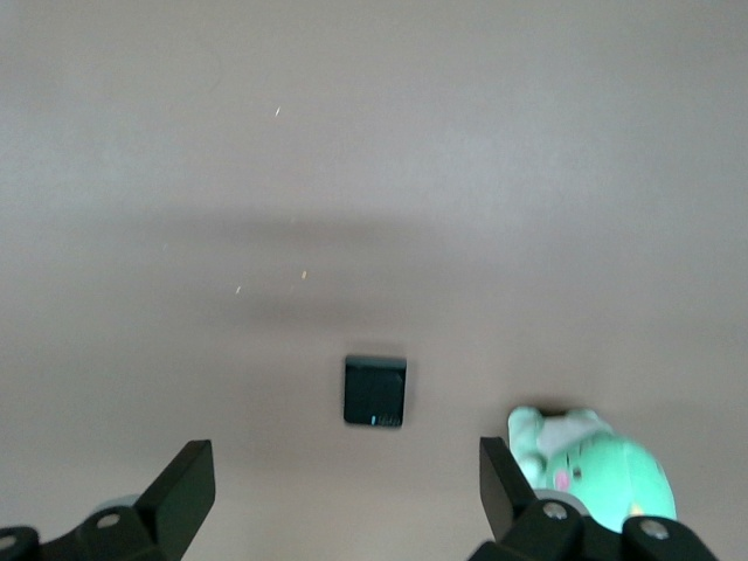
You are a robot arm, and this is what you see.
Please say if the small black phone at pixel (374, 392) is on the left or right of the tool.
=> right
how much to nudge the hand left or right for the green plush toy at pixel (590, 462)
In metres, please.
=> right by 0.19 m
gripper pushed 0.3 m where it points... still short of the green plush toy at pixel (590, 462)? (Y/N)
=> N
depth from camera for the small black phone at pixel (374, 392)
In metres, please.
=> 0.53 m
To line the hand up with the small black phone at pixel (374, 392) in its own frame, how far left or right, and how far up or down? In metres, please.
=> right by 0.01 m, down by 0.11 m
